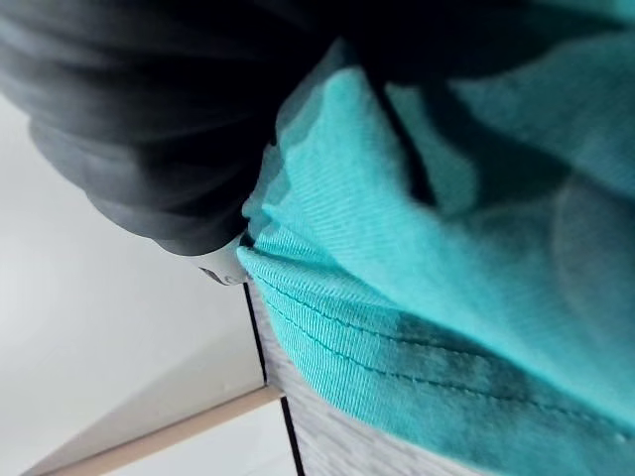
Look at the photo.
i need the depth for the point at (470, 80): From the lens, the point at (470, 80) is about 4.8 cm away.
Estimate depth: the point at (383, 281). As far as I can tell, the point at (383, 281) is 5.6 cm from the camera.
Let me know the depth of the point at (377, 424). In camera coordinates, the point at (377, 424) has a depth of 5.7 cm.
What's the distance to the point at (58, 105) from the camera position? The depth of the point at (58, 105) is 4.8 cm.
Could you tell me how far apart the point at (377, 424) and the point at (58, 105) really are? The real-world distance between the point at (377, 424) and the point at (58, 105) is approximately 7.9 cm.
